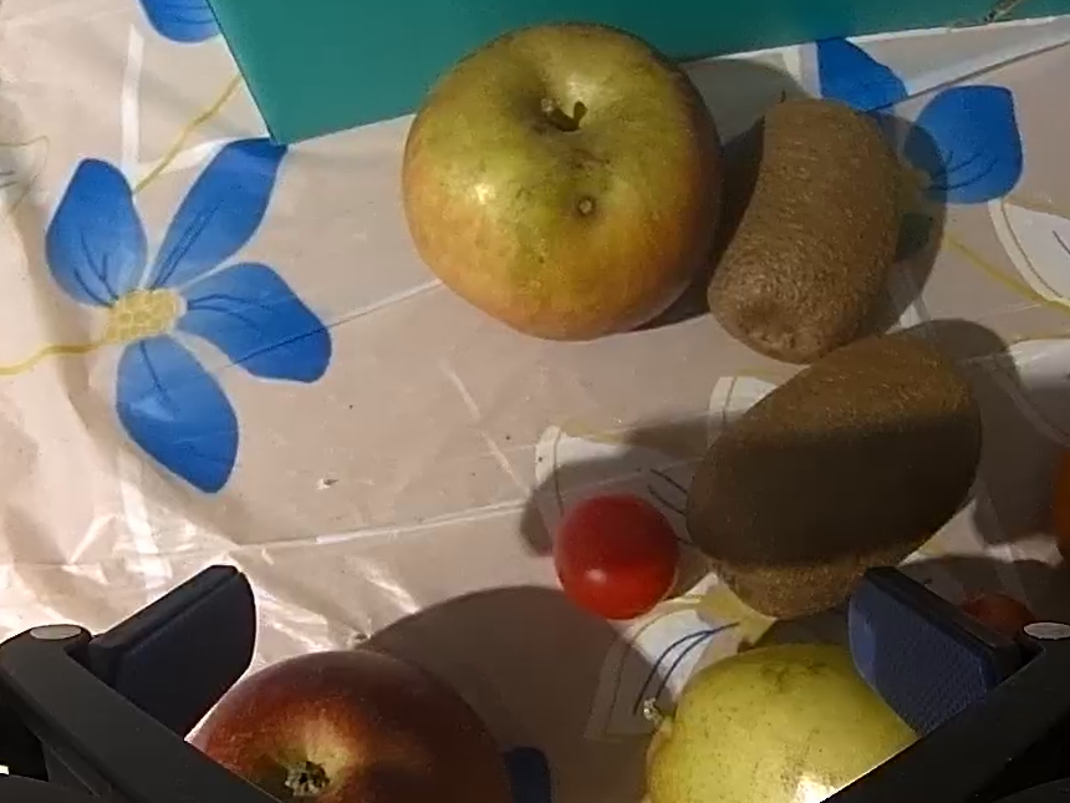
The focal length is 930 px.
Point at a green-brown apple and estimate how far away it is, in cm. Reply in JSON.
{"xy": [562, 159], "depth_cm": 18.0}
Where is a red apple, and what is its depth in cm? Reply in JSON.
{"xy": [356, 738], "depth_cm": 14.8}
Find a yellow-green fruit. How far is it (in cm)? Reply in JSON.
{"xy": [770, 727], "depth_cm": 14.2}
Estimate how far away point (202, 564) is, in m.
0.207
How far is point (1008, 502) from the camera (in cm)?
20.5
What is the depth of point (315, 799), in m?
0.144
